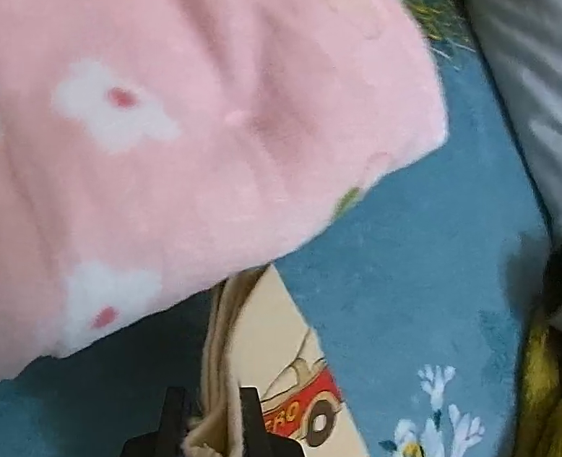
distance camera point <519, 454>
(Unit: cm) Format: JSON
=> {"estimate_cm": 32.7}
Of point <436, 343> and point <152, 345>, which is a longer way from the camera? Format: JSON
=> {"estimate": "point <436, 343>"}
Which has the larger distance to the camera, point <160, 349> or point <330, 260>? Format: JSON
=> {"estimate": "point <330, 260>"}
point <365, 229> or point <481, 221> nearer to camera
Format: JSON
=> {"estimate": "point <365, 229>"}
